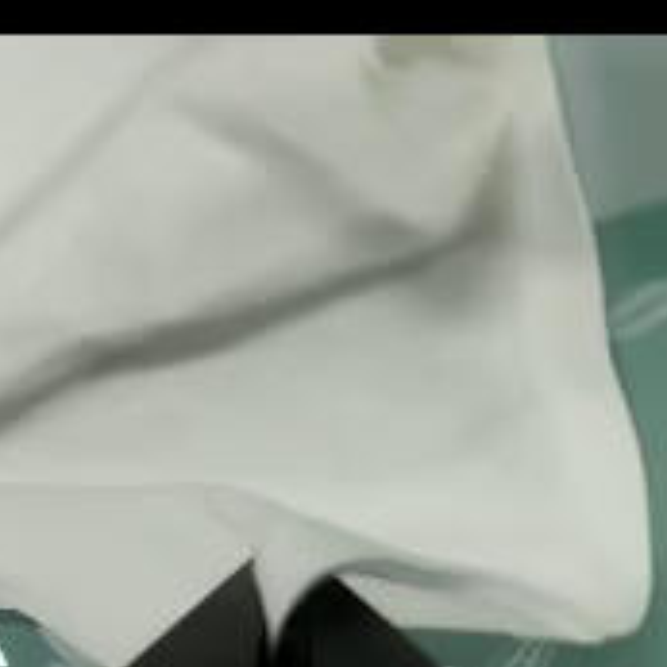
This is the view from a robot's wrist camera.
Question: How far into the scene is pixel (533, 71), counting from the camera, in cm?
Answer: 19.2

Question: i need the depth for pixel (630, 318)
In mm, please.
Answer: 197

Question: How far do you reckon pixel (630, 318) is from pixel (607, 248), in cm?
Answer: 1.6

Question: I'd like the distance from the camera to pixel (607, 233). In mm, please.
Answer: 194

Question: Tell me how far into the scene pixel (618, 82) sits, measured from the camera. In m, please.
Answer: 0.183

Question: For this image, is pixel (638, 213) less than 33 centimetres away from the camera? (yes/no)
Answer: yes

